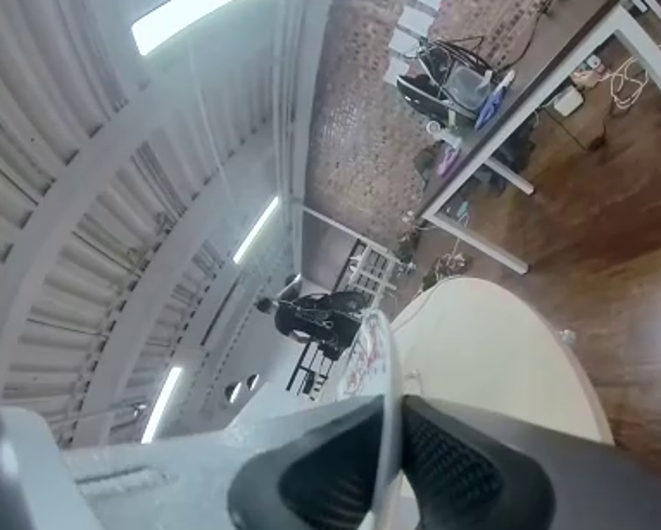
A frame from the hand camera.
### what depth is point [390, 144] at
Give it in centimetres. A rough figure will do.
Roughly 319cm

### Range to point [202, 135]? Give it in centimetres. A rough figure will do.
Roughly 265cm

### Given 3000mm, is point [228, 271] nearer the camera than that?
No

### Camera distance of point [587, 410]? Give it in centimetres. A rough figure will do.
Roughly 12cm

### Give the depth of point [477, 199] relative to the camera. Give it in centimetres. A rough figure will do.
Roughly 241cm

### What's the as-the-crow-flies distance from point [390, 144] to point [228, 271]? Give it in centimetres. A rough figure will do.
Roughly 345cm

